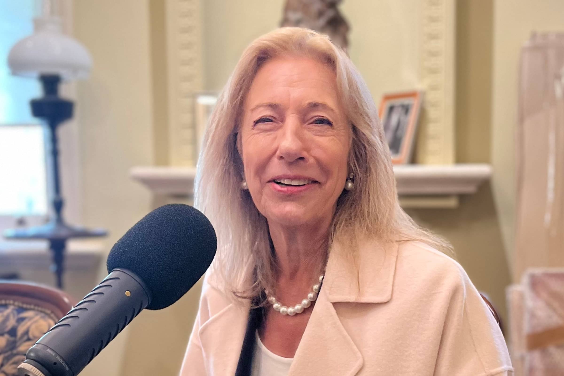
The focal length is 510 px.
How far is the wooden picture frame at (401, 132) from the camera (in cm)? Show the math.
Endpoints: (408, 91), (394, 164)
Actual span ≈ 33.3 cm
Apparent span = √((408 - 394)² + (164 - 91)²) = 74 px
Depth = focal length × actual span / apparent span = 510 × 33.3 / 74 = 229.5 cm
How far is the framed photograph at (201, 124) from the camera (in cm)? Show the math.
Endpoints: (217, 96), (196, 158)
Actual span ≈ 31.6 cm
Apparent span = √((217 - 196)² + (158 - 96)²) = 65 px
Depth = focal length × actual span / apparent span = 510 × 31.6 / 65 = 247.9 cm
